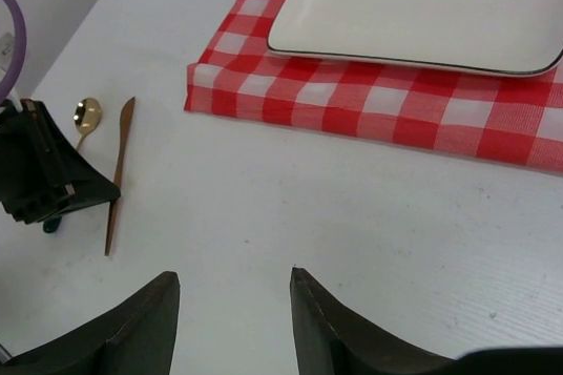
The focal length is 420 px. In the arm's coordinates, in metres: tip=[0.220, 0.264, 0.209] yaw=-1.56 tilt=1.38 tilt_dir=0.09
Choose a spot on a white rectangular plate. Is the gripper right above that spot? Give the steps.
White rectangular plate: at (506, 22)
Going straight down, the gripper lands at: (346, 360)
Error right in the picture ≈ 0.166 m
Error up in the picture ≈ 0.240 m
Picture right, in the arm's axes = (cos(yaw), sin(yaw)) = (cos(-1.56), sin(-1.56)) = (0.011, -1.000)
Picture up, in the arm's axes = (-sin(yaw), cos(yaw)) = (1.000, 0.011)
Move = error right × picture right + error up × picture up = 0.166 × (0.011, -1.000) + 0.240 × (1.000, 0.011) = (0.242, -0.163) m
Goal = tip + move = (0.220, 0.264) + (0.242, -0.163) = (0.462, 0.101) m
Length of the move = √(0.242² + (-0.163)²) = 0.292 m
Lined up (within 0.02 m)? 0.292 ≥ 0.02, so no
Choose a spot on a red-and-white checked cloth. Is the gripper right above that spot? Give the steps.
Red-and-white checked cloth: at (525, 122)
Going straight down, the gripper lands at: (346, 360)
Error right in the picture ≈ 0.154 m
Error up in the picture ≈ 0.149 m
Picture right, in the arm's axes = (cos(yaw), sin(yaw)) = (cos(-1.56), sin(-1.56)) = (0.011, -1.000)
Picture up, in the arm's axes = (-sin(yaw), cos(yaw)) = (1.000, 0.011)
Move = error right × picture right + error up × picture up = 0.154 × (0.011, -1.000) + 0.149 × (1.000, 0.011) = (0.151, -0.152) m
Goal = tip + move = (0.220, 0.264) + (0.151, -0.152) = (0.371, 0.112) m
Length of the move = √(0.151² + (-0.152)²) = 0.214 m
Lined up (within 0.02 m)? 0.214 ≥ 0.02, so no
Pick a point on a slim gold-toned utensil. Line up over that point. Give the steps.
Slim gold-toned utensil: at (128, 108)
Going straight down, the gripper lands at: (346, 360)
Error right in the picture ≈ -0.228 m
Error up in the picture ≈ 0.315 m
Picture right, in the arm's axes = (cos(yaw), sin(yaw)) = (cos(-1.56), sin(-1.56)) = (0.011, -1.000)
Picture up, in the arm's axes = (-sin(yaw), cos(yaw)) = (1.000, 0.011)
Move = error right × picture right + error up × picture up = -0.228 × (0.011, -1.000) + 0.315 × (1.000, 0.011) = (0.312, 0.231) m
Goal = tip + move = (0.220, 0.264) + (0.312, 0.231) = (0.532, 0.495) m
Length of the move = √(0.312² + 0.231²) = 0.388 m
Lined up to begin with (within 0.02 m)? 0.388 ≥ 0.02, so no
